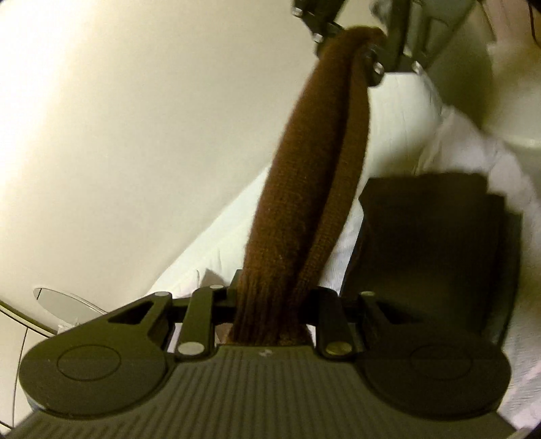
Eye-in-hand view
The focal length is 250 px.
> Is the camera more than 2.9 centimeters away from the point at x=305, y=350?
Yes
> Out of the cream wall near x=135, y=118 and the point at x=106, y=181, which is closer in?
The cream wall near x=135, y=118
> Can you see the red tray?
No
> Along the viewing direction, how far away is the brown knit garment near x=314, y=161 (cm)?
10 centimeters
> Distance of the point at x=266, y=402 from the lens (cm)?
4 centimeters
